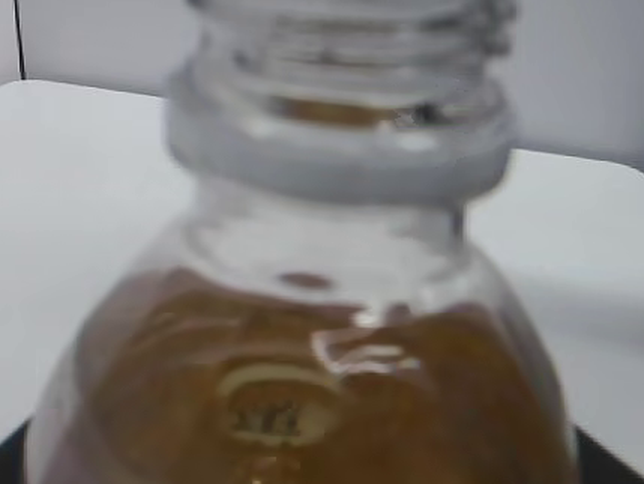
Q1. is the camera less than 20 centimetres away from the spot at (578, 72)
A: Yes
B: No
A1. B: No

Q2. Guess how far the spot at (407, 26) is from the lens.
A: 203.1 centimetres
B: 106.8 centimetres
C: 56.1 centimetres
D: 386.3 centimetres
A2. C: 56.1 centimetres

Q3. Between the spot at (400, 326) and the spot at (123, 157), how much farther out is the latter?
A: 15.1 centimetres
B: 8.7 centimetres
C: 26.1 centimetres
A3. A: 15.1 centimetres

Q4. How much distance separates the camera from the spot at (125, 296)?
A: 70.2 centimetres
B: 19.1 centimetres
C: 134.8 centimetres
D: 36.6 centimetres
A4. D: 36.6 centimetres

Q5. Estimate depth: the spot at (170, 182).
A: 125.5 centimetres
B: 201.2 centimetres
C: 78.2 centimetres
D: 48.8 centimetres
A5. D: 48.8 centimetres

Q6. the depth at the spot at (203, 182)?
A: 48.2 centimetres
B: 14.9 centimetres
C: 26.8 centimetres
D: 86.6 centimetres
A6. A: 48.2 centimetres

